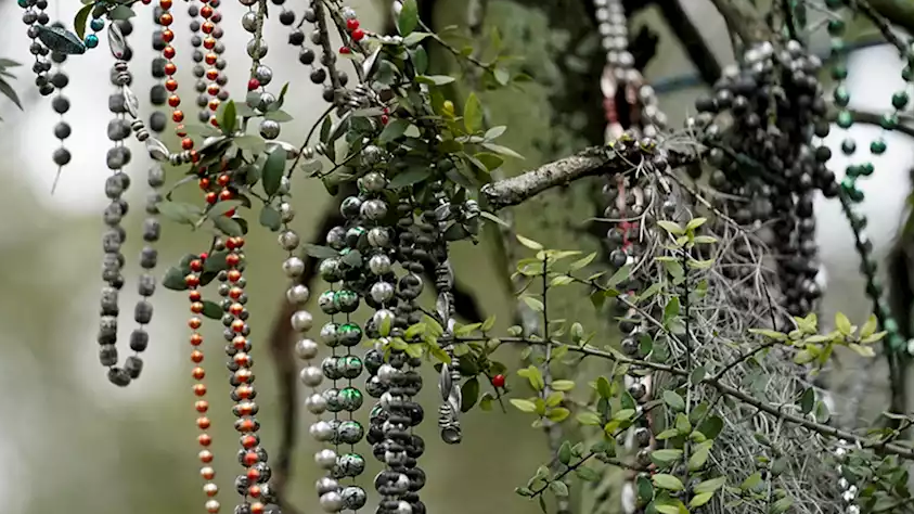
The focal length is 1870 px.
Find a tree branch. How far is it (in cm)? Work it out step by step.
Position in the image: (567, 171)
Opposite edges: (481, 200), (684, 159)
Apparent size = √((684 - 481)² + (200 - 159)²) = 207 px
Actual size ≈ 13.1 cm
Distance from the camera = focal length · actual size / apparent size = 1870 · 13.1 / 207 = 118.3 cm
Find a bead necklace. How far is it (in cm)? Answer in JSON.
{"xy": [339, 451], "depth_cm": 102.7}
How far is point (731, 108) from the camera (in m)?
1.30
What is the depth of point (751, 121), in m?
1.29
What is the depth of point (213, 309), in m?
1.04
